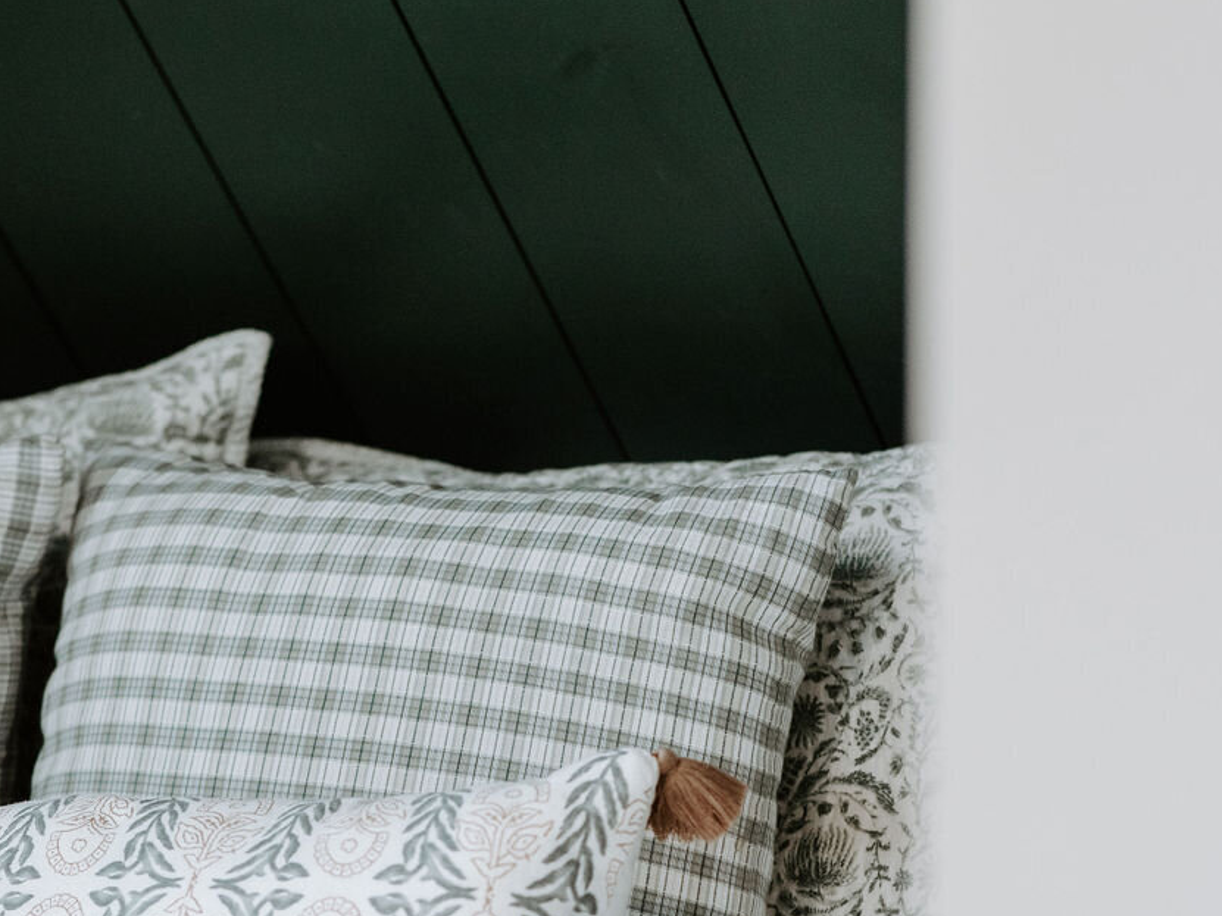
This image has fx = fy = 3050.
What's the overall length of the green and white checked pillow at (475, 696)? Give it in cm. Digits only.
50.0
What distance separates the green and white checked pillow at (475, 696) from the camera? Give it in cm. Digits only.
189.9
